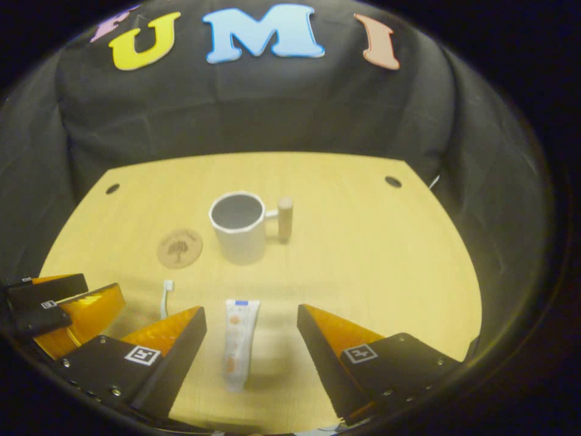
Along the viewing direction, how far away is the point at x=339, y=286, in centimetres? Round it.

It's 29 cm away.

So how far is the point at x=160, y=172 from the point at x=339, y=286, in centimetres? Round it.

~58 cm

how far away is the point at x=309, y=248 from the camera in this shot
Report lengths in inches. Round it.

The camera is 13 in from the point at x=309, y=248.

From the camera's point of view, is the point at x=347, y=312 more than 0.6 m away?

nope

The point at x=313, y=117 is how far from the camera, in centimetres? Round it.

The point at x=313, y=117 sits about 62 cm away.

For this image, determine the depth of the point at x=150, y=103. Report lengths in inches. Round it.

21 in or so.

